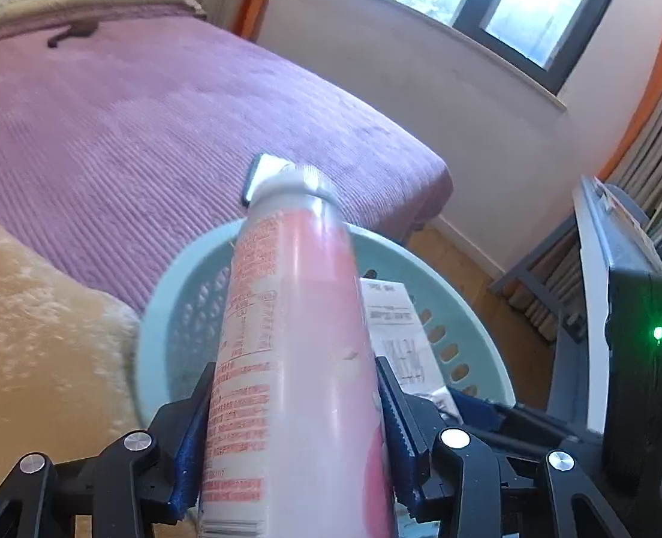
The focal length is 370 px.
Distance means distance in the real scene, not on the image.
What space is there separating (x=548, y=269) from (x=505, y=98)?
0.832m

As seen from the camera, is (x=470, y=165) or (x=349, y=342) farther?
(x=470, y=165)

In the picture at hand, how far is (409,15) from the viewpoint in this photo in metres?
1.475

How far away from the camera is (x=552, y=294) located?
1.605 meters

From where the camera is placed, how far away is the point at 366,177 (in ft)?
2.597

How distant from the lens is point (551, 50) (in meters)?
1.283

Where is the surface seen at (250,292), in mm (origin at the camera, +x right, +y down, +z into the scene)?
(-25, 7, 112)

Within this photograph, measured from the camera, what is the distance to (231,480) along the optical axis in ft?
0.240

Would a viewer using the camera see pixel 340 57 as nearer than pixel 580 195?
No

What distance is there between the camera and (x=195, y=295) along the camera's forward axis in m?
0.208

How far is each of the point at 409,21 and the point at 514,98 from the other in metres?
0.618

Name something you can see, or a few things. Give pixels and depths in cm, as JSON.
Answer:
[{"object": "pale green perforated basket", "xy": [179, 313], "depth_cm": 18.8}, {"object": "carton", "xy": [394, 325], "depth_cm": 22.5}, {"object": "pink drink bottle", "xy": [298, 390], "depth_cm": 8.7}, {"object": "purple bed", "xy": [119, 121], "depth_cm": 57.9}]

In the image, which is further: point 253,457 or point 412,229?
point 412,229

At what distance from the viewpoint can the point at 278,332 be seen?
9.9 cm

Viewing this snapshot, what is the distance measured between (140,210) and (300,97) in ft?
2.268

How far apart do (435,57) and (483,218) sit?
82.1 centimetres

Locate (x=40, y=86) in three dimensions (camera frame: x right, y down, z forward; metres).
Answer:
(-0.653, -0.433, 0.574)

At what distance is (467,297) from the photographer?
162.2 centimetres
